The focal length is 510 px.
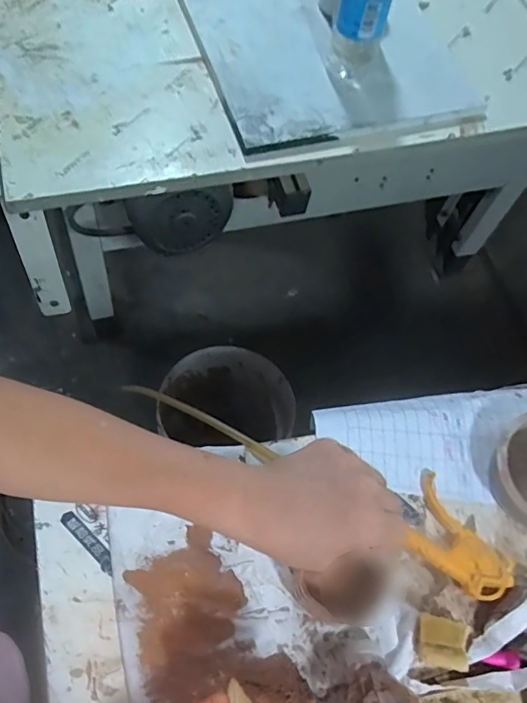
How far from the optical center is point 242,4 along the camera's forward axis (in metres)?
0.89

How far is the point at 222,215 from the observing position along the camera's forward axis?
84.7 cm

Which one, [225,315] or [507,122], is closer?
[507,122]

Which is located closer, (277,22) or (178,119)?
(178,119)

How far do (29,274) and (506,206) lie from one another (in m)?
1.39

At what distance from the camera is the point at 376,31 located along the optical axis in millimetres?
769

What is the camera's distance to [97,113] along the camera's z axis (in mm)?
740

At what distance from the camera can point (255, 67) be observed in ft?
2.65

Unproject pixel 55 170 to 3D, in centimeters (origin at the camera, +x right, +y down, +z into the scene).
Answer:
(-26.5, -21.6, 66.3)

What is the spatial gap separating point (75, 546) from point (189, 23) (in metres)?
0.76

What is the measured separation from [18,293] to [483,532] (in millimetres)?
1481

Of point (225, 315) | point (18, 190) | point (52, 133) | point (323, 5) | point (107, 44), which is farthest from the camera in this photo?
point (225, 315)

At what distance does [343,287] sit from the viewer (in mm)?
1808

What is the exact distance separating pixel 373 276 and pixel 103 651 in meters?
1.58

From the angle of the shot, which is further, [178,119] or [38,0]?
[38,0]

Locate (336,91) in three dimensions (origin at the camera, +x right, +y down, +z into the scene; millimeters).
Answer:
(85, -336, 825)

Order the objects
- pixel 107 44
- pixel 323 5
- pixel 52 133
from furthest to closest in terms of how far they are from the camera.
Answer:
pixel 323 5 > pixel 107 44 > pixel 52 133

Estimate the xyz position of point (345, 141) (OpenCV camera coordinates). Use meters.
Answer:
(0.094, -0.255, 0.766)

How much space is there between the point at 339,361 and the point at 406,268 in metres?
0.36

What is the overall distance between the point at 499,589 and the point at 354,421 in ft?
0.68

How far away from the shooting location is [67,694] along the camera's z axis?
359 millimetres

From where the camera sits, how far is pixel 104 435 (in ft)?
1.03

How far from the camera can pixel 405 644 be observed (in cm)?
41.8
